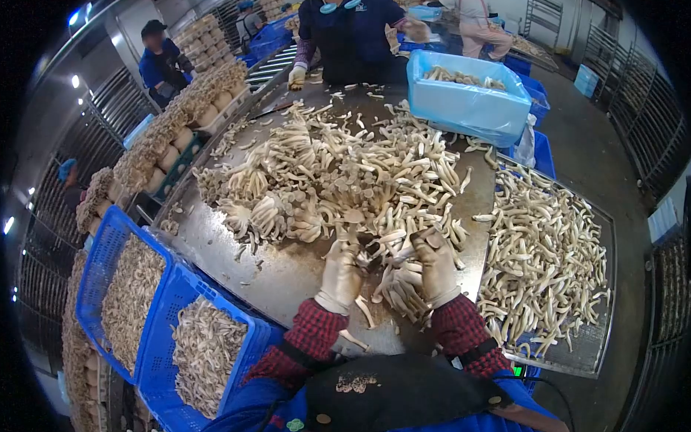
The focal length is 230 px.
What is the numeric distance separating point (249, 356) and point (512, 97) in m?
1.041

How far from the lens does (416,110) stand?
2.228ft

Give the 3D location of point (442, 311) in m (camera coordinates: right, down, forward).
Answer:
(0.163, 0.160, 0.335)

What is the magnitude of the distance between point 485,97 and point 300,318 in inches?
30.53

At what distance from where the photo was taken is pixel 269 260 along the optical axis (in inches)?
26.55

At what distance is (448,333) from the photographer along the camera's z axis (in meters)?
0.321

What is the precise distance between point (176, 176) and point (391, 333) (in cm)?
125.4

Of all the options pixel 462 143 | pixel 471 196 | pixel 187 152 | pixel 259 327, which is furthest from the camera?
pixel 187 152

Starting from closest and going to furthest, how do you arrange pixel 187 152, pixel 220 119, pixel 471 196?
pixel 471 196 → pixel 187 152 → pixel 220 119

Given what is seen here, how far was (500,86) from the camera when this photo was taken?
0.594 m

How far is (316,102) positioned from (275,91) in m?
0.426

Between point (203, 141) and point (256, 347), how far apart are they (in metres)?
1.120

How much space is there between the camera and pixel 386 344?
0.483 meters

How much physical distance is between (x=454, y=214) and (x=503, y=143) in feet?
1.329

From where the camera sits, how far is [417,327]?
494 millimetres

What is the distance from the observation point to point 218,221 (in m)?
0.808

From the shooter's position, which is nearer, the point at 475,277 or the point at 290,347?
the point at 290,347

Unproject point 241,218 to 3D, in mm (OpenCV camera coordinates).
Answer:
(-344, 4, 699)

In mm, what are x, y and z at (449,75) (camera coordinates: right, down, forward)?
(383, -536, 677)

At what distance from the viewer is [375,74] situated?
1110mm

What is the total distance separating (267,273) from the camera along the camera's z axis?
2.147 ft

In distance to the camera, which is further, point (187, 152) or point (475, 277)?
point (187, 152)

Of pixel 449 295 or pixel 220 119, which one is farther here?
pixel 220 119
